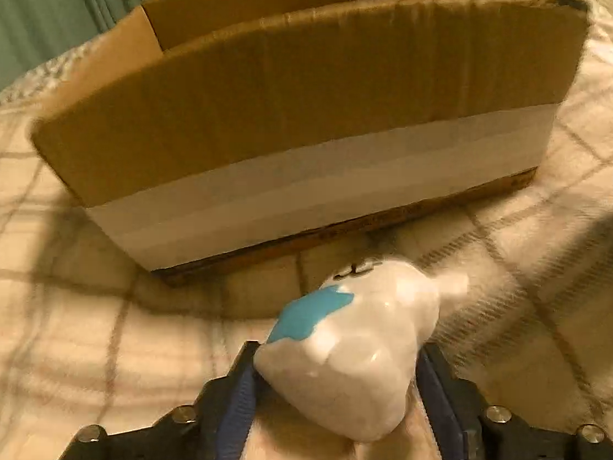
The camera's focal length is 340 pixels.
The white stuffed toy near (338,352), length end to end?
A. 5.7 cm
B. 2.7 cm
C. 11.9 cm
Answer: A.
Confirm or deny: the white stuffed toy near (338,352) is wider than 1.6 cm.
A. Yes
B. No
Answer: A.
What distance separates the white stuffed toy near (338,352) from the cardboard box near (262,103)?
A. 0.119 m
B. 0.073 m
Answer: B.
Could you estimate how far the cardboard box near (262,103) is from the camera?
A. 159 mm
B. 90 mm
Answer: B.
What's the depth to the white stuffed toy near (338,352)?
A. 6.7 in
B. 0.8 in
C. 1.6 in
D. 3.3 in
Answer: D.
